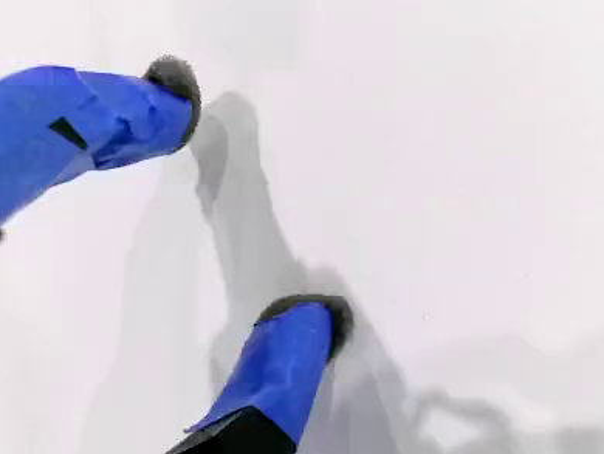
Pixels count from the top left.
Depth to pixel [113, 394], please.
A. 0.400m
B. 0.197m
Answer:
B
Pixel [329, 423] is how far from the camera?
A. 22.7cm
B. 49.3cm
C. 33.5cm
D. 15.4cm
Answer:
D
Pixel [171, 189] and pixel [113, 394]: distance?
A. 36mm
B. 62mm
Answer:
B
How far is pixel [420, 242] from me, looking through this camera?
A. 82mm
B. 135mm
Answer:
B
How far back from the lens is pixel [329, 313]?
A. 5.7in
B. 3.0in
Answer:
A
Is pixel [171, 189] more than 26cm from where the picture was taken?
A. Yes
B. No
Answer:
B
